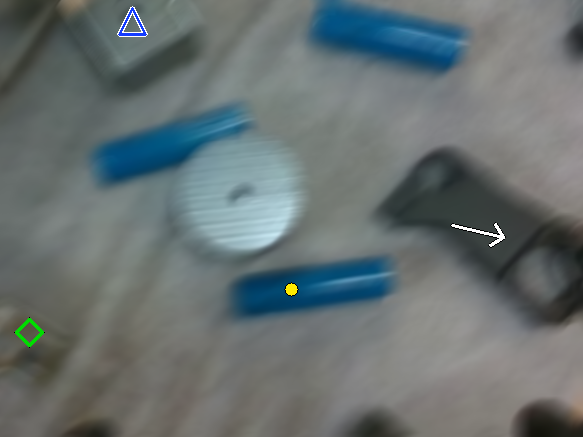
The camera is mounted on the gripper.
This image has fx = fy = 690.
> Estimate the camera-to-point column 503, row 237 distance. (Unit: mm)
296
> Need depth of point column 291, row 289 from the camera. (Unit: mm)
287
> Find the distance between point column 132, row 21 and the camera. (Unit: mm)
290
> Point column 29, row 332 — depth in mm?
279
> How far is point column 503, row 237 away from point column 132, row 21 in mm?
179
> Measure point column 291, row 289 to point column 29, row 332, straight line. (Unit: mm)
107
